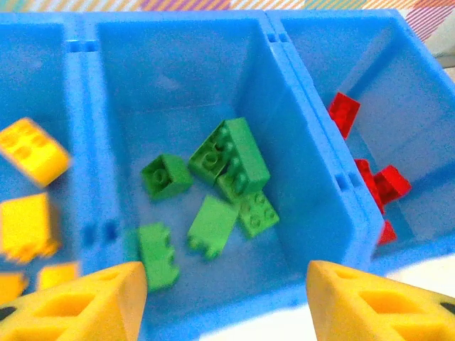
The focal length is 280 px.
To line the smooth-faced yellow brick at pixel (27, 145) up with the gripper, the robot's other arm would have to move it in this image to the right.
The translation of the smooth-faced yellow brick at pixel (27, 145) that puts it where the long green lego at pixel (157, 253) is, in camera coordinates, is 111 mm right, 84 mm down and 14 mm back.
